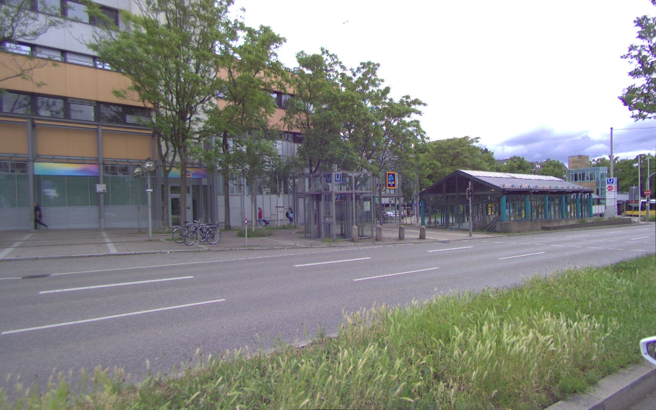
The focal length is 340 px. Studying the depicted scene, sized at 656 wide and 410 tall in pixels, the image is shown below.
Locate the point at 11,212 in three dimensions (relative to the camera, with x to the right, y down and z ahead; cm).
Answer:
(-1971, 29, 2080)

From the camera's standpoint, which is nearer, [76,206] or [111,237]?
[111,237]

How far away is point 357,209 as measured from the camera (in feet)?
63.4

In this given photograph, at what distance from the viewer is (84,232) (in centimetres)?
1903

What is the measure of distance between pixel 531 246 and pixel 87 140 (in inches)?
1065

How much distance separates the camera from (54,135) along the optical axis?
21928mm

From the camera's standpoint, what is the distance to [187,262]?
11074 millimetres

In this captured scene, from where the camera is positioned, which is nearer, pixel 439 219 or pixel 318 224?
pixel 318 224

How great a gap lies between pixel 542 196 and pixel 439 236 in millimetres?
14441

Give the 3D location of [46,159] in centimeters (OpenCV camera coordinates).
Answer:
(-1677, -274, 1989)

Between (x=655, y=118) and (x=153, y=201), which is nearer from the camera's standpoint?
(x=655, y=118)

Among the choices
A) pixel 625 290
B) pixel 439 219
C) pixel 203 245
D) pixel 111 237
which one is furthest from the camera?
pixel 439 219

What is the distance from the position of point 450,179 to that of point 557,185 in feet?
32.2

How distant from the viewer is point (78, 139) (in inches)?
892

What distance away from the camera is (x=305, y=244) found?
1553 centimetres

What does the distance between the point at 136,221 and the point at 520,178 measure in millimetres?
30843

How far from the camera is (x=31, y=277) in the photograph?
8971 millimetres

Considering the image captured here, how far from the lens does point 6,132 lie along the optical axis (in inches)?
809

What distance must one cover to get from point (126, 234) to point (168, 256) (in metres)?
8.06

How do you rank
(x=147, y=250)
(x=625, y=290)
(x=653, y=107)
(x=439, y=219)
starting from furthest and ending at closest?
(x=439, y=219), (x=147, y=250), (x=653, y=107), (x=625, y=290)

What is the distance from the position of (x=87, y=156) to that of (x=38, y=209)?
4.44m

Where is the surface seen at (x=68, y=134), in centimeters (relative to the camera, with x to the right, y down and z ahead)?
(-1740, -469, 2236)

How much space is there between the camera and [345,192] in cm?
1829
